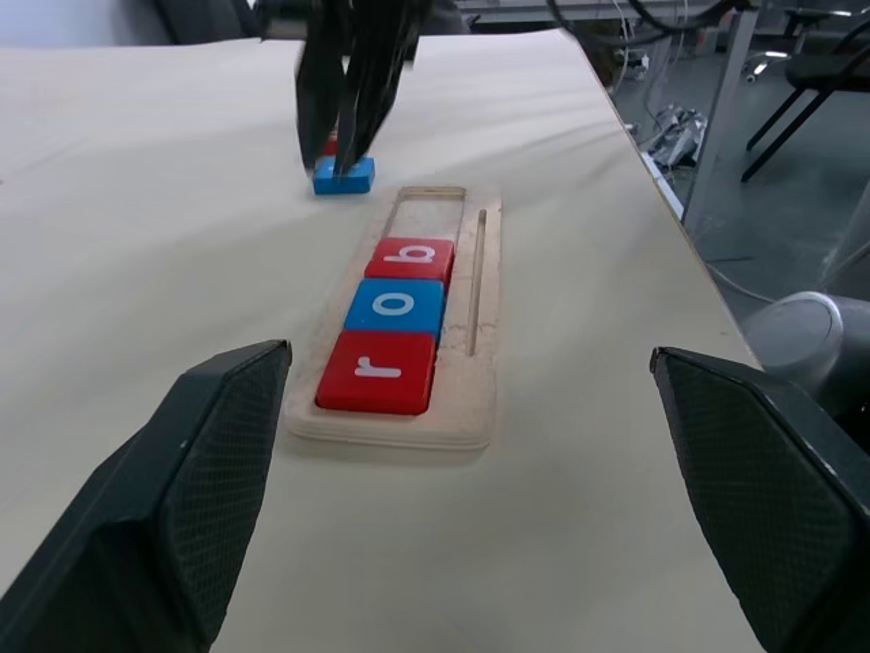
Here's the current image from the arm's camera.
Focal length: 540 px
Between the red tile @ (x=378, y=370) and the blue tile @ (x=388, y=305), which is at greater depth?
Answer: The blue tile is farther.
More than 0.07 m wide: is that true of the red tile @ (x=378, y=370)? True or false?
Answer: false
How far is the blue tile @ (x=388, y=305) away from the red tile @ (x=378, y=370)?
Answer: Roughly 0.031 m in a straight line.
